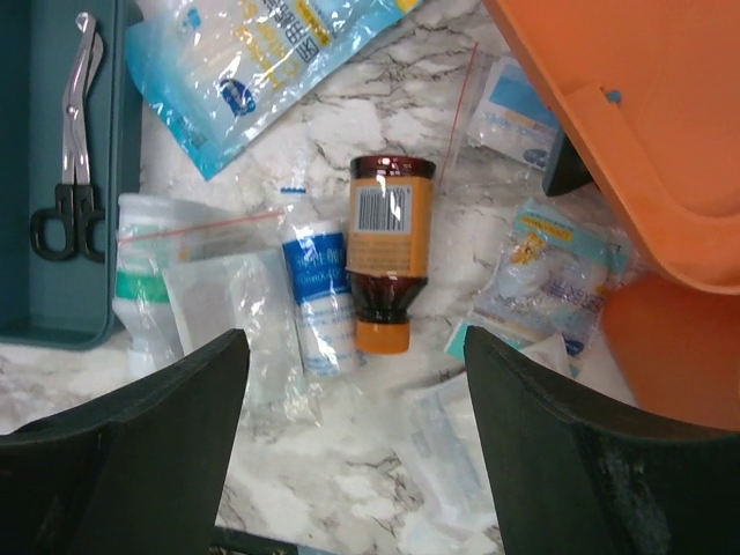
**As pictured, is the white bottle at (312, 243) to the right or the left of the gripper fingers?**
Left.

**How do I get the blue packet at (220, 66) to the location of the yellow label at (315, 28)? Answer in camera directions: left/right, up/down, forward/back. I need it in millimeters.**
Right 55 mm, up 15 mm, back 12 mm.

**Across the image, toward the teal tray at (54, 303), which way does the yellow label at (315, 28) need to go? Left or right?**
Left.

